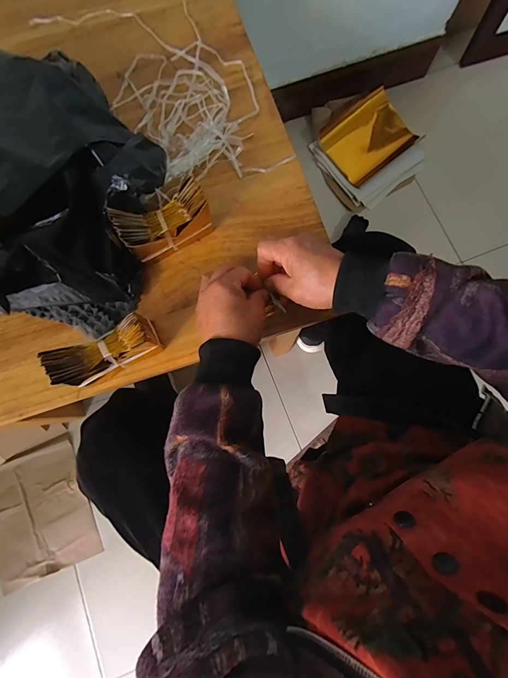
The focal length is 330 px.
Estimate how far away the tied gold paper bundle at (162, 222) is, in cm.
39.5
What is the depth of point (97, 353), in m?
0.345
